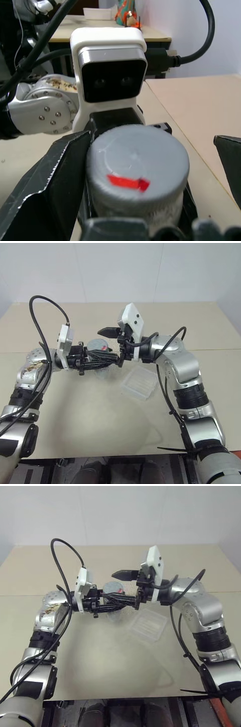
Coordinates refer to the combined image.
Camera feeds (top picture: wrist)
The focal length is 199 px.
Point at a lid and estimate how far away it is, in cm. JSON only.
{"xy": [137, 159], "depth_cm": 8.4}
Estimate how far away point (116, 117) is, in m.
0.145
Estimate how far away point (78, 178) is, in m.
0.077
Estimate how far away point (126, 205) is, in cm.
7.0
